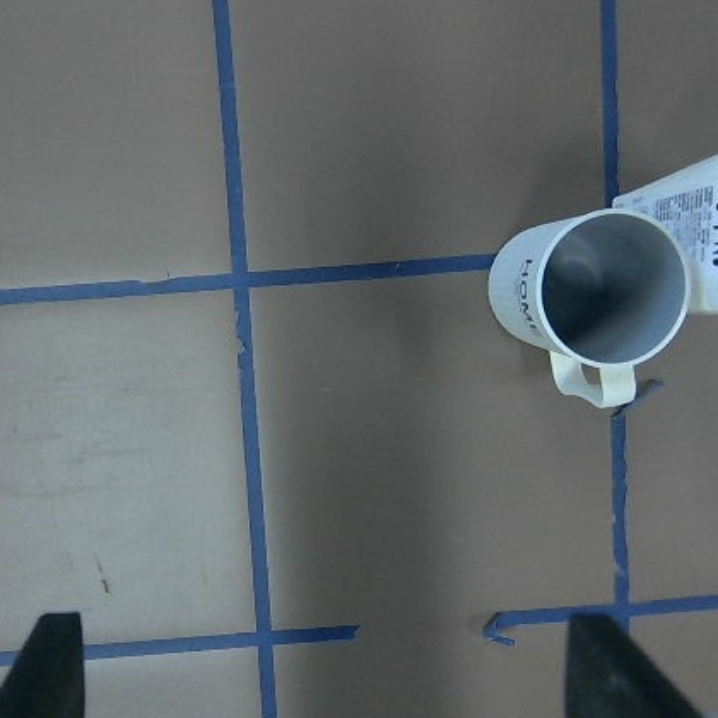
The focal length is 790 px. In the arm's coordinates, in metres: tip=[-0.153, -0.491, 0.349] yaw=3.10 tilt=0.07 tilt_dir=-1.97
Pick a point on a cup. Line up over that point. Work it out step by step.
Cup: pixel (592, 286)
Going straight down, the gripper lands at: (268, 411)
Gap right in the picture ≈ 0.207 m
Gap up in the picture ≈ 0.077 m
Picture right, in the arm's axes = (cos(yaw), sin(yaw)) = (cos(3.10), sin(3.10)) = (-0.999, 0.042)
Picture up, in the arm's axes = (-sin(yaw), cos(yaw)) = (-0.042, -0.999)
Move = gap right × picture right + gap up × picture up = 0.207 × (-0.999, 0.042) + 0.077 × (-0.042, -0.999) = (-0.210, -0.068) m
Goal = tip + move = (-0.153, -0.491) + (-0.210, -0.068) = (-0.363, -0.559) m
Distance to move = √((-0.210)² + (-0.068)²) = 0.221 m
Lined up before moving (within 0.02 m)? 0.221 ≥ 0.02, so no
